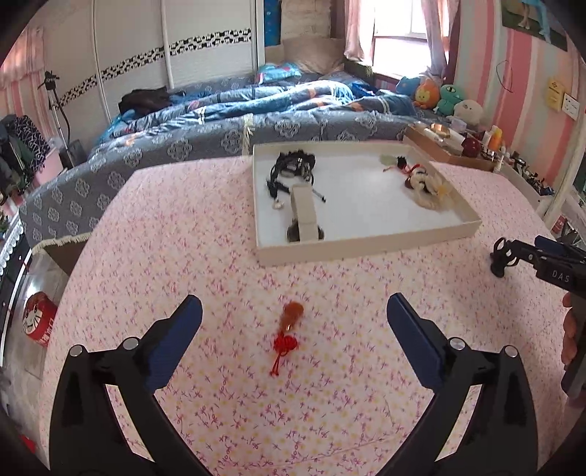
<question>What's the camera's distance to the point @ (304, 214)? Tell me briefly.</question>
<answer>Around 24.8 cm.</answer>
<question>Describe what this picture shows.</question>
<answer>A black gripper reaches over a table with a speckled floral surface that holds a shallow white tray and a few small items, with a bed and curtains behind it.</answer>
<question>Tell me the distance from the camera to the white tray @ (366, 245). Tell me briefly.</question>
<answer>Looks like 23.7 cm.</answer>
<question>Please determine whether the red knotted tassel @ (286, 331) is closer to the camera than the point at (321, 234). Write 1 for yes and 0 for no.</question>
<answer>1</answer>
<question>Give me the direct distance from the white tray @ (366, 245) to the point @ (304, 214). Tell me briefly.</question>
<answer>Close to 7.6 cm.</answer>
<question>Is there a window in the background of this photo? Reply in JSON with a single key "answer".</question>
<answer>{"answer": "yes"}</answer>
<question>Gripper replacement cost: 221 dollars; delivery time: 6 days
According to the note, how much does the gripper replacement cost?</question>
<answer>The gripper replacement costs 221 dollars.</answer>
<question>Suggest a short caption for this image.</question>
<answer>A robot gripper hovers over a patterned table in a bedroom.</answer>
